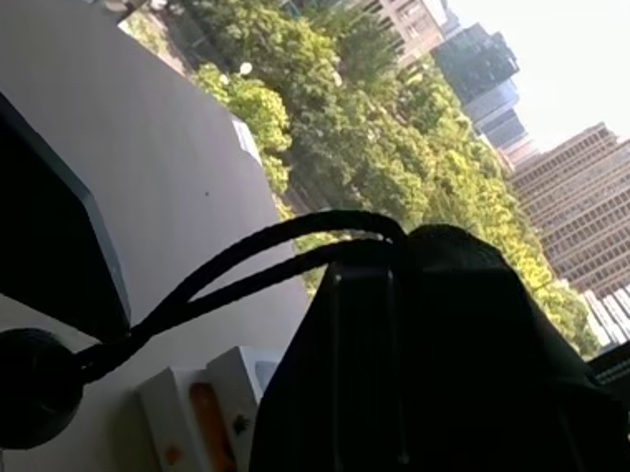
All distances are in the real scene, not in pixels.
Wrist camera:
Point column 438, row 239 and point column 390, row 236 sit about 8 millimetres from each other.
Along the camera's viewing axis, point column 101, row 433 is 338 millimetres out.
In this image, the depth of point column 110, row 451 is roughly 336 millimetres.
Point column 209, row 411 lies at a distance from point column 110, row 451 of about 55 millimetres.
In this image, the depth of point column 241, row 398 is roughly 358 millimetres.
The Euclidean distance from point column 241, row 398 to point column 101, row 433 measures 72 millimetres.
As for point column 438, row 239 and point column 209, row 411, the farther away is point column 209, row 411.
